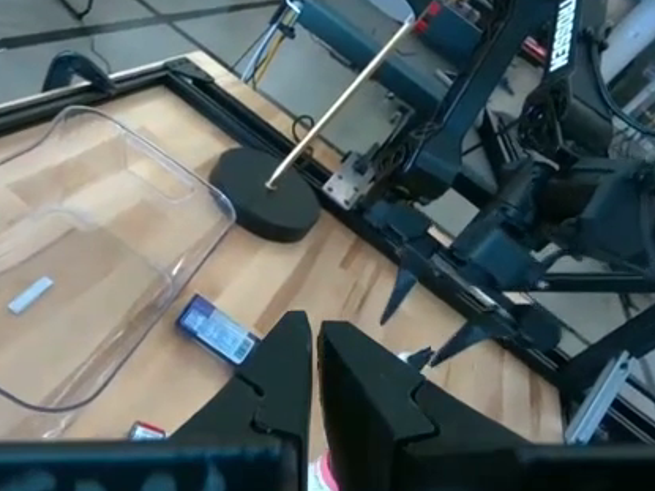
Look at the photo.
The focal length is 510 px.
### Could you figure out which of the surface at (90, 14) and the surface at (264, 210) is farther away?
The surface at (90, 14)

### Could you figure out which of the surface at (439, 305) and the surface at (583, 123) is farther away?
The surface at (439, 305)

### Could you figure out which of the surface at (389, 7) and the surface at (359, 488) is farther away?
The surface at (389, 7)

